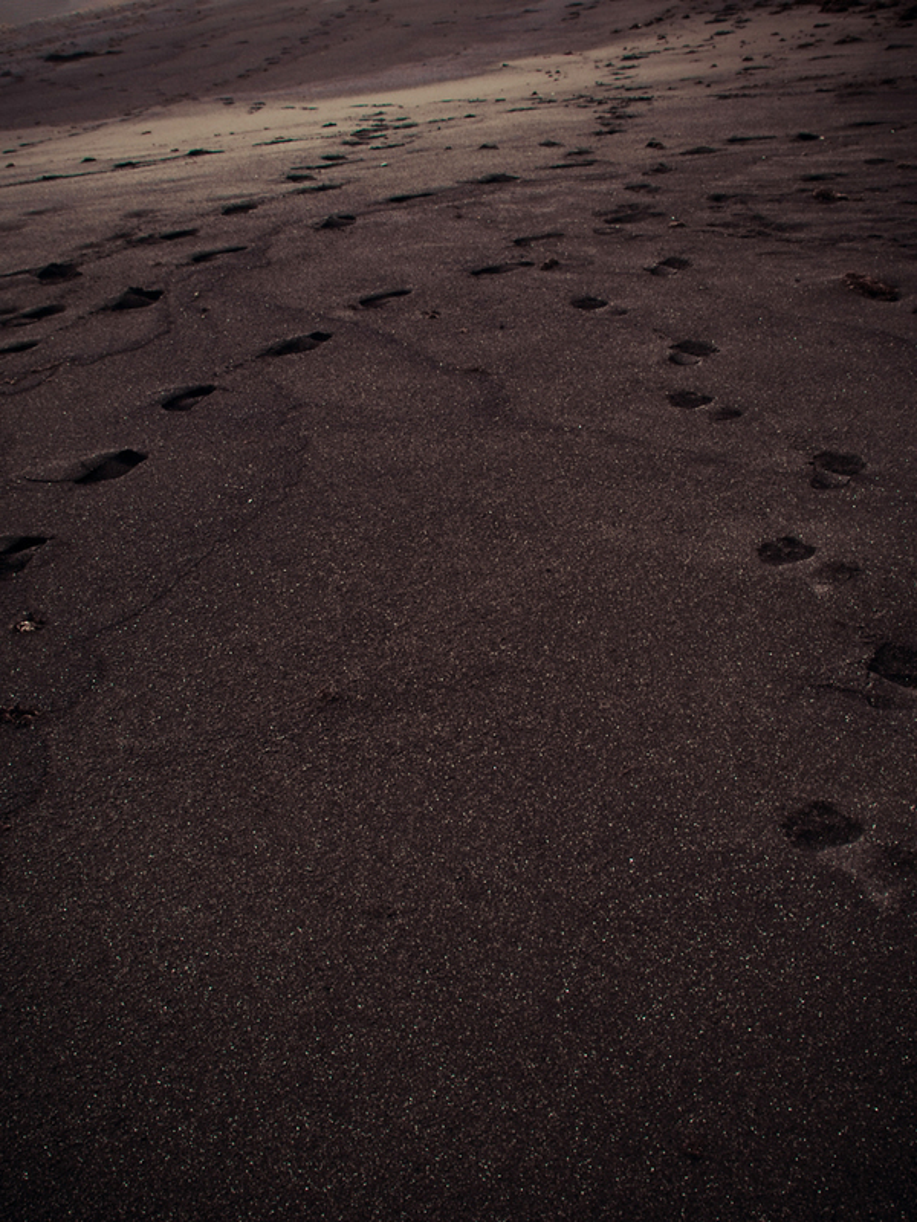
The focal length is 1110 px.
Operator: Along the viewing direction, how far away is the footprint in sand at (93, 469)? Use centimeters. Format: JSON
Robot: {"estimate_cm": 235.4}
